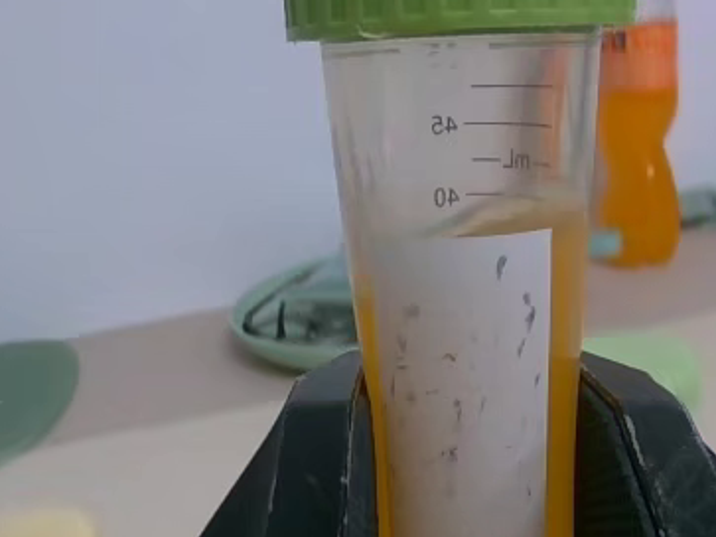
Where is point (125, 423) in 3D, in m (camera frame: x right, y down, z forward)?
(-0.135, 0.090, 0.457)

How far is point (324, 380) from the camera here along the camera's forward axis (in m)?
0.088

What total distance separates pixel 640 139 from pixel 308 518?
0.545 meters

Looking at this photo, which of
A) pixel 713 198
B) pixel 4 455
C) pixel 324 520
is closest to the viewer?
pixel 324 520

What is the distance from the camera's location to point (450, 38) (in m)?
0.070

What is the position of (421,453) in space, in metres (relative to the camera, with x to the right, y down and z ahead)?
(0.007, 0.019, 0.081)

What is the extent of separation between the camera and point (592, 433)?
0.079 m

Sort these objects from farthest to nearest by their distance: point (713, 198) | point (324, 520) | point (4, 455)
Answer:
point (713, 198)
point (4, 455)
point (324, 520)

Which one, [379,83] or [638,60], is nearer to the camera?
[379,83]

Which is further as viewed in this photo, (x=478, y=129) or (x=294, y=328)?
(x=294, y=328)

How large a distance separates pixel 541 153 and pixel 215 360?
475mm

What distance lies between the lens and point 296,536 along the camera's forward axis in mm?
62

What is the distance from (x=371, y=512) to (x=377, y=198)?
0.104 ft

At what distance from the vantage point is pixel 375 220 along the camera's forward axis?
7.8 centimetres

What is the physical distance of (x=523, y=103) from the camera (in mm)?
72

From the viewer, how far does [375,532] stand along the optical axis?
7.9 centimetres

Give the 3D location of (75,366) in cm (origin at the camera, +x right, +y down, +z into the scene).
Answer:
(-19.5, 6.8, 54.9)

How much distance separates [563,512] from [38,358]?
21.43 inches

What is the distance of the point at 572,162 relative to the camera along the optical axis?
76 mm

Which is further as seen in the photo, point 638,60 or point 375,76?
point 638,60

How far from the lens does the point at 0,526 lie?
6.28 inches
